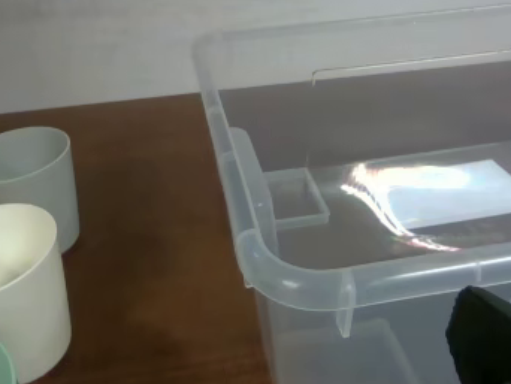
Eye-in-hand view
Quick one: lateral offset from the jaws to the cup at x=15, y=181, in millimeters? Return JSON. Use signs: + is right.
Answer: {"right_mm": -138}
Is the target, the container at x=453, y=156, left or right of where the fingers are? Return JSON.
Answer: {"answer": "right"}
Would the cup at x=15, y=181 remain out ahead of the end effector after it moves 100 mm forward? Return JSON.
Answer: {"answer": true}
